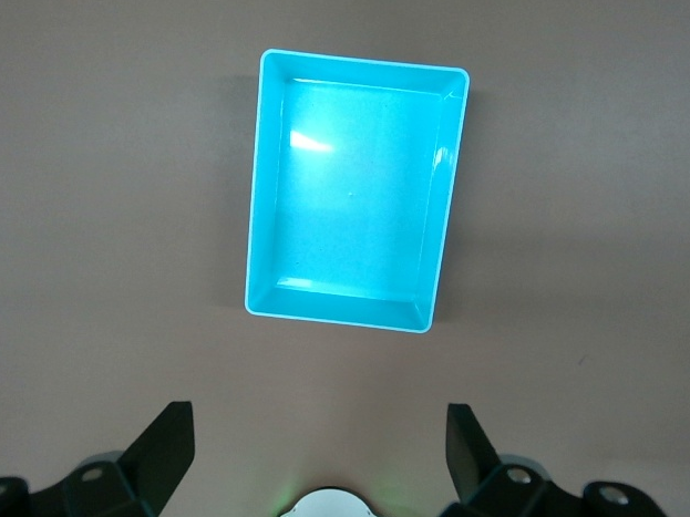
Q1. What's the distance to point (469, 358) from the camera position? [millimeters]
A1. Approx. 665 millimeters

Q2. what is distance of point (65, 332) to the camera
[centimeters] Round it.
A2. Approx. 68 centimeters

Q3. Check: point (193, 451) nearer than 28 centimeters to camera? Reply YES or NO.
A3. YES

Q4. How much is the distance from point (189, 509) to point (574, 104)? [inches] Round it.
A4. Approx. 35 inches

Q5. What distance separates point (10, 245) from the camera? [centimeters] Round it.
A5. Approx. 65 centimeters

